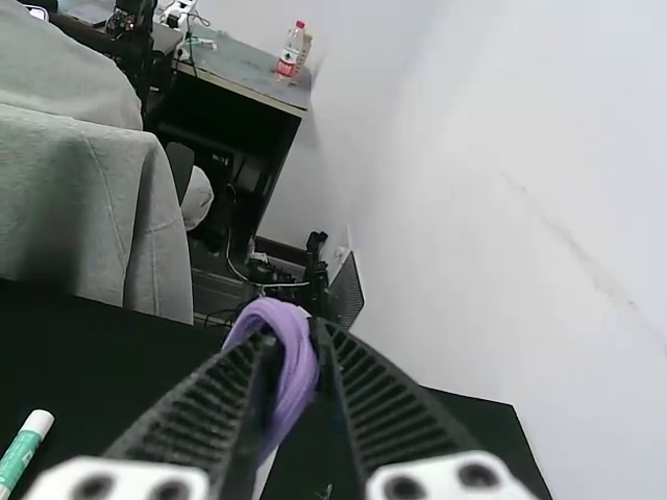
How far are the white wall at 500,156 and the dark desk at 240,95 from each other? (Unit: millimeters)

1122

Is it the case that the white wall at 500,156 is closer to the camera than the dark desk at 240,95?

yep

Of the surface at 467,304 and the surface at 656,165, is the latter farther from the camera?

nope

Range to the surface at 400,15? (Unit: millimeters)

1897

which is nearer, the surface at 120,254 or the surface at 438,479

surface at 438,479

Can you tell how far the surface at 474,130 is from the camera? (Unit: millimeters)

1188

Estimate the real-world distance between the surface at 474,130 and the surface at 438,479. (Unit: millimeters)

1212

